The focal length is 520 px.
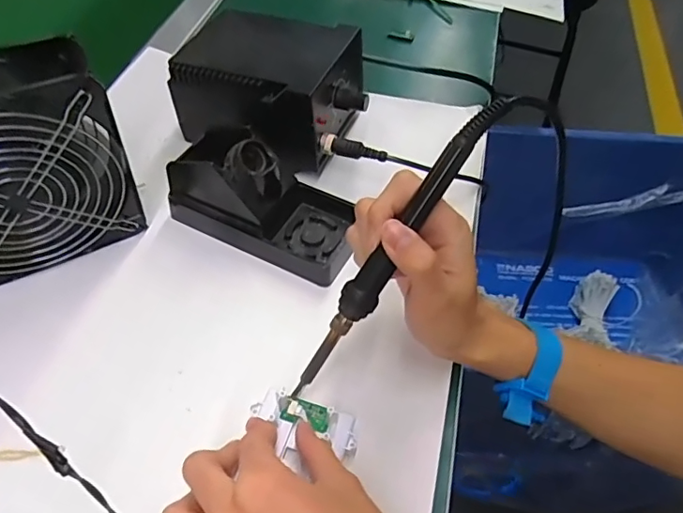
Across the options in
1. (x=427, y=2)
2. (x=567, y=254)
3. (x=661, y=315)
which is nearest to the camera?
(x=427, y=2)

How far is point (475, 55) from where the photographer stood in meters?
0.61

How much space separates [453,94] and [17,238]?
0.42m

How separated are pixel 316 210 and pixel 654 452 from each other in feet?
1.00

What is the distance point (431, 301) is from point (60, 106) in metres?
0.25

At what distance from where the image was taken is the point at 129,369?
14.80 inches

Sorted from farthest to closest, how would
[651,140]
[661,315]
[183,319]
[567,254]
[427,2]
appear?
[567,254] → [661,315] → [651,140] → [427,2] → [183,319]

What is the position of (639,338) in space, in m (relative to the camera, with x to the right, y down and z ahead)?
(0.480, 0.132, 0.845)

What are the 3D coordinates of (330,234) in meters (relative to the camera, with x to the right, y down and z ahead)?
(-0.009, -0.018, 0.431)

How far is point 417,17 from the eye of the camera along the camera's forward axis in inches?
25.72

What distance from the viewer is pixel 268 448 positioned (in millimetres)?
269

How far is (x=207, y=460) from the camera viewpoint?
0.27 metres

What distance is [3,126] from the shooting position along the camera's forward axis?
30.6 centimetres

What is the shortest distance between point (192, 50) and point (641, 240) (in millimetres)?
802

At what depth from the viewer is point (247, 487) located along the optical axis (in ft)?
0.78

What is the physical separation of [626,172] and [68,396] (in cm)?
80.2

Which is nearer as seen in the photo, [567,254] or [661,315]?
[661,315]

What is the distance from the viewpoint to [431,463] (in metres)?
0.32

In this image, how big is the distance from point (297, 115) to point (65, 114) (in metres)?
0.17

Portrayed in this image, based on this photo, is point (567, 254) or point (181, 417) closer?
point (181, 417)

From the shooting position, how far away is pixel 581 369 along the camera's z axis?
0.35m

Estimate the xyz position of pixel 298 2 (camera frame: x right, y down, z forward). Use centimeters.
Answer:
(-5.7, -33.7, 69.7)

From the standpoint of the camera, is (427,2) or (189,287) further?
(427,2)
